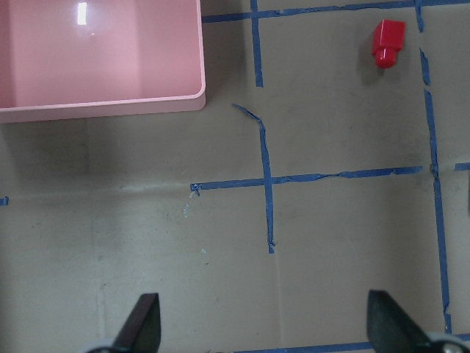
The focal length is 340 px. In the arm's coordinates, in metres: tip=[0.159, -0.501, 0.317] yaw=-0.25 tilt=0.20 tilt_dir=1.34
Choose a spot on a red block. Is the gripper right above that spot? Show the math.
Red block: pixel (389, 33)
Spot straight below the gripper: (247, 238)
Offset right in the image ≈ 0.197 m
Offset up in the image ≈ 0.269 m
Image right, in the arm's axes = (cos(yaw), sin(yaw)) = (cos(-0.25), sin(-0.25)) = (0.969, -0.247)
Image up, in the arm's axes = (-sin(yaw), cos(yaw)) = (0.247, 0.969)
Move = offset right × image right + offset up × image up = 0.197 × (0.969, -0.247) + 0.269 × (0.247, 0.969) = (0.257, 0.212) m
Goal = tip + move = (0.159, -0.501) + (0.257, 0.212) = (0.416, -0.289) m
Length of the move = √(0.257² + 0.212²) = 0.333 m
Lined up (within 0.02 m)? 0.333 ≥ 0.02, so no
